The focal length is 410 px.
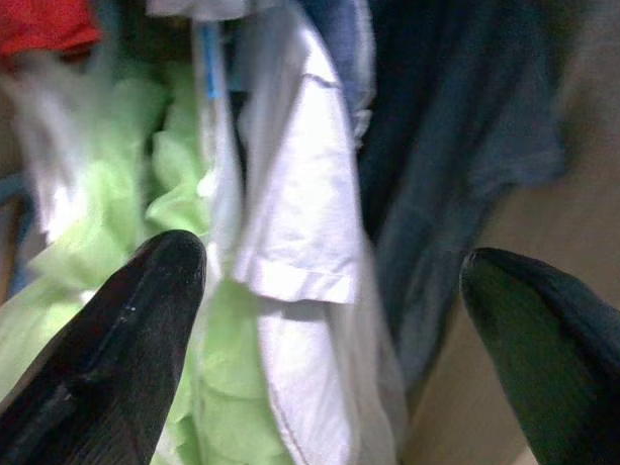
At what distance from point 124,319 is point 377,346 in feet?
1.580

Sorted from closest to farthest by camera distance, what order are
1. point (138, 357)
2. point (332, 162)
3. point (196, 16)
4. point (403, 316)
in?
point (138, 357), point (196, 16), point (332, 162), point (403, 316)

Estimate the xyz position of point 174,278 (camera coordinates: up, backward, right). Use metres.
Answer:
(-0.009, -0.079, -0.026)

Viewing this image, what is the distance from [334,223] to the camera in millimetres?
305

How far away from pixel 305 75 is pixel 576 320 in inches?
9.21

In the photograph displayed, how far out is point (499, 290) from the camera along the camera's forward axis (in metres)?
0.086

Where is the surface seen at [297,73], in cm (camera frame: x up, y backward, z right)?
(10.5, -27.0, -0.8)

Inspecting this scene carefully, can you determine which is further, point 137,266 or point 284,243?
point 284,243

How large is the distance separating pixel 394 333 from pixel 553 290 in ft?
1.704

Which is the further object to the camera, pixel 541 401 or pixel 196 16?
pixel 196 16

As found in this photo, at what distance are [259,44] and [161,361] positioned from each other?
291 millimetres

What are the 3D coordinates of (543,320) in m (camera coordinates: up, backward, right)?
(-0.015, -0.071, 0.041)

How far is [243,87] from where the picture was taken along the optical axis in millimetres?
340

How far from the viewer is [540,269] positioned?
7.9 cm

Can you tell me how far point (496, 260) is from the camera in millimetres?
89

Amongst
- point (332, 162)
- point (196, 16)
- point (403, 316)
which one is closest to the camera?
point (196, 16)

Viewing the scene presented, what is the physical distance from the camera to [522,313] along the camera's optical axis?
3.05 inches

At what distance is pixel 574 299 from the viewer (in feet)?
0.228

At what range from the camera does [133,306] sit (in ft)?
0.216

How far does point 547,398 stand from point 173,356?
70 mm

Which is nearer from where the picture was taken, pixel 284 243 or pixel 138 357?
pixel 138 357

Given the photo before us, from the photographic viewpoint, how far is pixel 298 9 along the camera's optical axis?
28.4cm
